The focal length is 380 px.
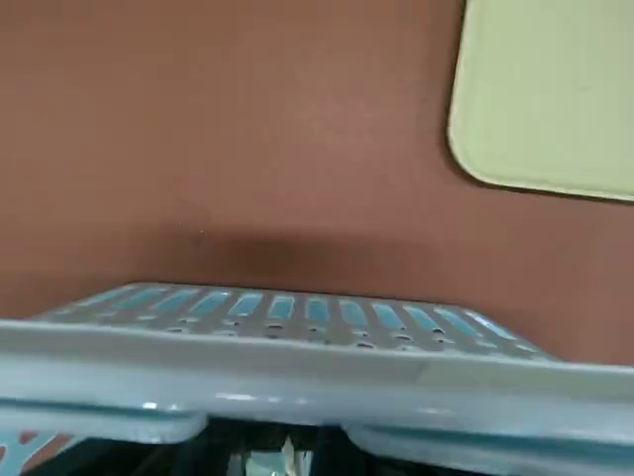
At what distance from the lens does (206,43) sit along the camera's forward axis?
0.753ft

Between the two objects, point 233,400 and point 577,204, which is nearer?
point 233,400

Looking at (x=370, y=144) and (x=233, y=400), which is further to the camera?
(x=370, y=144)

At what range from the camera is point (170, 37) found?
22.9cm

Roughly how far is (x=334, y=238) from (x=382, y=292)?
0.158 ft

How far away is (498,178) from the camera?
24.2 cm

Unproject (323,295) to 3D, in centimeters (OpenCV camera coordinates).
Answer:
(0.2, 3.5, 25.2)

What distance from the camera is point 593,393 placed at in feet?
0.264

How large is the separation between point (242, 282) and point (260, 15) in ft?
0.540

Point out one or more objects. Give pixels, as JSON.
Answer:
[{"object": "charger", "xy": [282, 459]}]

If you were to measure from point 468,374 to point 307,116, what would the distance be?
0.627ft

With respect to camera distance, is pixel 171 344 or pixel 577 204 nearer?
pixel 171 344

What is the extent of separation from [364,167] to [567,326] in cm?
17.6

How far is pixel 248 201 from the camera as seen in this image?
24.4 centimetres

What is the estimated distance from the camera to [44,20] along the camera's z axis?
8.93 inches

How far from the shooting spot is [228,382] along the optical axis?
0.078 m

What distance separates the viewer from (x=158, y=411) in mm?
78

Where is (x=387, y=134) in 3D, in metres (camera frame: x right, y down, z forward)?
(0.042, -0.067, 0.239)
